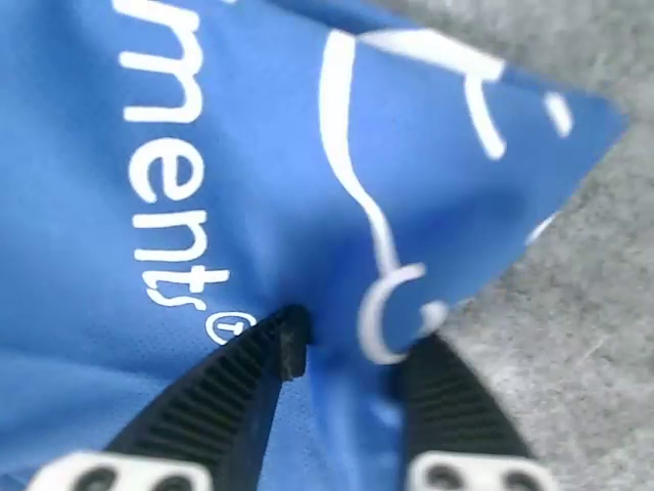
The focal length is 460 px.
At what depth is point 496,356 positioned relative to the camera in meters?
0.127

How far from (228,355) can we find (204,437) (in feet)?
0.077

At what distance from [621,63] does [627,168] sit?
0.023 meters

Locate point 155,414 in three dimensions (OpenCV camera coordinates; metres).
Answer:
(-0.035, 0.032, 0.088)

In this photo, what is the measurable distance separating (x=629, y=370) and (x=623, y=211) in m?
0.047

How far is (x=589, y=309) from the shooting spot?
0.119m

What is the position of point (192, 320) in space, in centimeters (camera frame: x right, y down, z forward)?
(-4.3, 2.2, 13.8)

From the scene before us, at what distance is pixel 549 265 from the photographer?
0.115m

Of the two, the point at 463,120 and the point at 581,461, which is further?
the point at 581,461

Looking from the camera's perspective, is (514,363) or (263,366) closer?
(263,366)

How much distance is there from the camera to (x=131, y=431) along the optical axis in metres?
0.085

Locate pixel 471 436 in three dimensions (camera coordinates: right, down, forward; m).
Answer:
(0.025, 0.035, 0.085)

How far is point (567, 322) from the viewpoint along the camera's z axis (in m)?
0.121

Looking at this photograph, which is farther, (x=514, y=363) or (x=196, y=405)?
(x=514, y=363)

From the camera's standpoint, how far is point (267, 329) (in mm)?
118

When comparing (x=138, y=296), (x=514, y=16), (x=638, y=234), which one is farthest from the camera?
(x=138, y=296)

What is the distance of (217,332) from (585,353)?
104 millimetres

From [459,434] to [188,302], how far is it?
8.5 cm

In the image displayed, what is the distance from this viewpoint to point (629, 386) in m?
0.129

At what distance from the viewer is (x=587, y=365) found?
0.127 metres

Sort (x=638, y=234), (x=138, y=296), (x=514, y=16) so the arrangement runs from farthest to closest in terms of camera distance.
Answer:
(x=138, y=296), (x=638, y=234), (x=514, y=16)

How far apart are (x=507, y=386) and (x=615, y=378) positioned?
29 millimetres

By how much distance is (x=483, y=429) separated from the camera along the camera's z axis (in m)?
0.087
